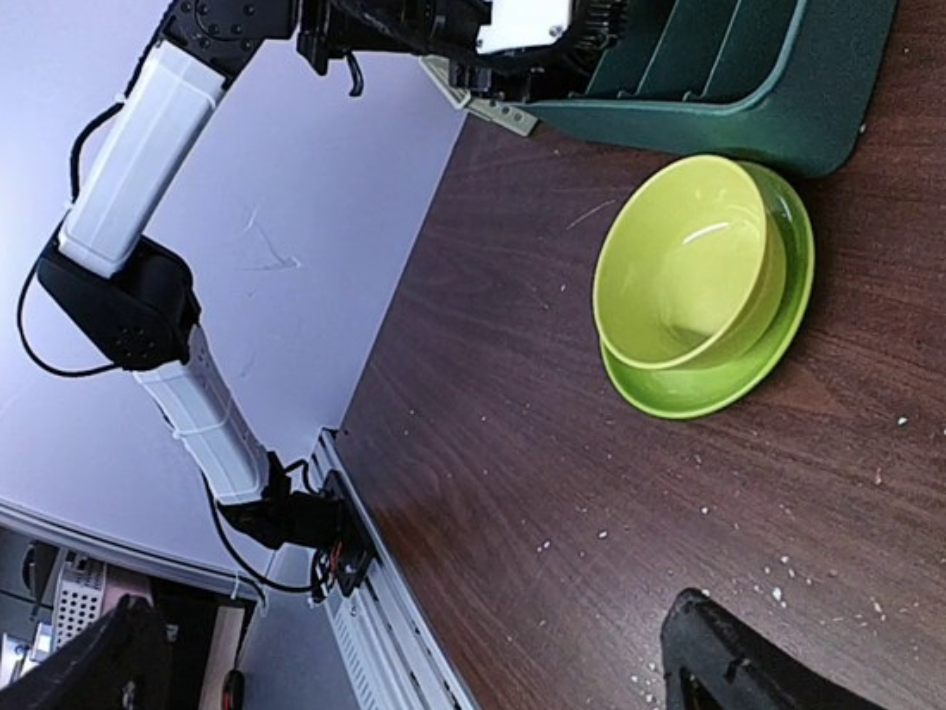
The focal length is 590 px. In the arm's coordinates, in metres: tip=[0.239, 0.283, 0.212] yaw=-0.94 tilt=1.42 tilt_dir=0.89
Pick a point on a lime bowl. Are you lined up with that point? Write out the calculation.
Lime bowl: pixel (691, 262)
Where the gripper would land if lowered vertically: (853, 648)
Gap right in the image ≈ 0.018 m (as if seen from straight overhead; perspective puts the point's pixel left of the landing spot)
Gap up in the image ≈ 0.215 m
Image right, in the arm's axes = (cos(yaw), sin(yaw)) = (cos(-0.94), sin(-0.94)) = (0.590, -0.808)
Image up, in the arm's axes = (-sin(yaw), cos(yaw)) = (0.808, 0.590)
Move = gap right · image right + gap up · image up = 0.018 · (0.590, -0.808) + 0.215 · (0.808, 0.590) = (0.184, 0.112) m
Target = tip + move = (0.239, 0.283) + (0.184, 0.112) = (0.423, 0.395) m
Length of the move = √(0.184² + 0.112²) = 0.215 m
Lined up (within 0.02 m)? 0.215 ≥ 0.02, so no
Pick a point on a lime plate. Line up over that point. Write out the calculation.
Lime plate: pixel (672, 395)
Where the gripper would land if lowered vertically: (853, 648)
Gap right in the image ≈ -0.029 m
Gap up in the image ≈ 0.152 m
Image right, in the arm's axes = (cos(yaw), sin(yaw)) = (cos(-0.94), sin(-0.94)) = (0.590, -0.808)
Image up, in the arm's axes = (-sin(yaw), cos(yaw)) = (0.808, 0.590)
Move = gap right · image right + gap up · image up = -0.029 · (0.590, -0.808) + 0.152 · (0.808, 0.590) = (0.106, 0.113) m
Target = tip + move = (0.239, 0.283) + (0.106, 0.113) = (0.345, 0.396) m
Length of the move = √(0.106² + 0.113²) = 0.155 m
Lined up already (within 0.02 m)? 0.155 ≥ 0.02, so no
